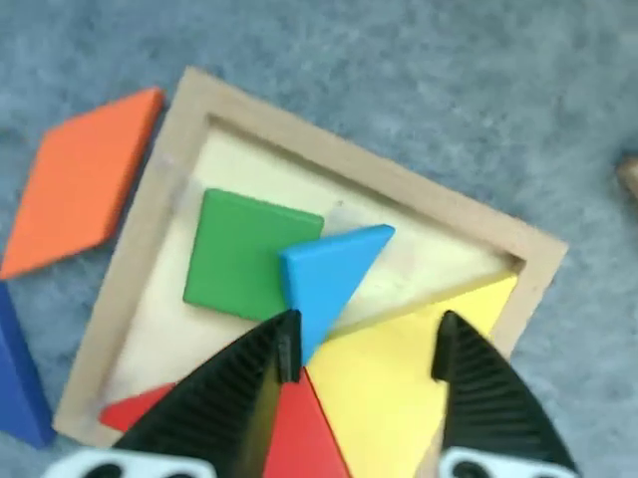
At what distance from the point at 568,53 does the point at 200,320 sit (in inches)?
5.41

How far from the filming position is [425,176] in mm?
138

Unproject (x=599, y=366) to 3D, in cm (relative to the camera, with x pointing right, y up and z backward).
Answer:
(8.5, -4.1, -14.4)

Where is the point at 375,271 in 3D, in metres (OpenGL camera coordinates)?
(0.013, -0.010, -0.139)

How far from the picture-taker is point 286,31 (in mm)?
132

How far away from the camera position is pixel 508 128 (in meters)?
0.135

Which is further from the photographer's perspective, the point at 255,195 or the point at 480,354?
the point at 255,195

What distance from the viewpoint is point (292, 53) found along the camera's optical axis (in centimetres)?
13.3

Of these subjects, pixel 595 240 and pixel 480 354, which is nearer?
pixel 480 354

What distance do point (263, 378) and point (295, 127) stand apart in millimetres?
70

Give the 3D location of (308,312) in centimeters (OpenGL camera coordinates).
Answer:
(-0.7, -2.1, -13.0)

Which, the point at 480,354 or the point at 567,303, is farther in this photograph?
the point at 567,303

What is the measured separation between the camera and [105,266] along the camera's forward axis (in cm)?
14.5

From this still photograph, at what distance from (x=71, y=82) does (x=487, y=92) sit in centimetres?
12.5

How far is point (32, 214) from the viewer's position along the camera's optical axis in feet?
0.440

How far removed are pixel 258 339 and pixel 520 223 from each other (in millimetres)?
81

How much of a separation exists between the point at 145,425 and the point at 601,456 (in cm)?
14.4

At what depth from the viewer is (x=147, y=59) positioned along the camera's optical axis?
134 mm

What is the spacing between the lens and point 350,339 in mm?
136

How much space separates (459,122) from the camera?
0.444 ft
